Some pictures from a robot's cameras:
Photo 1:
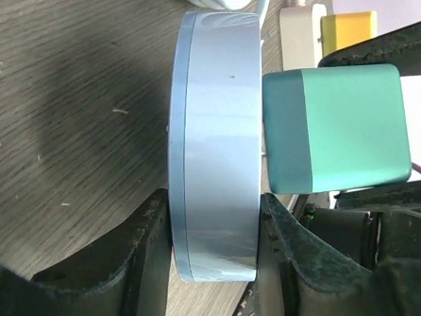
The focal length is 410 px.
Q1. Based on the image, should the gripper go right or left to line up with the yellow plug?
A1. right

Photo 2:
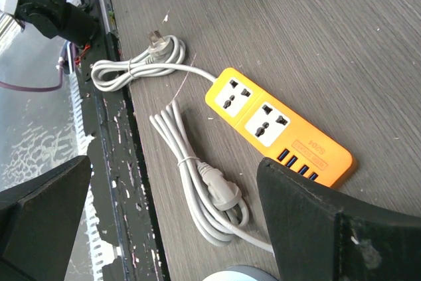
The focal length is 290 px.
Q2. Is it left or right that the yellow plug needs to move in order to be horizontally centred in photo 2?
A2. left

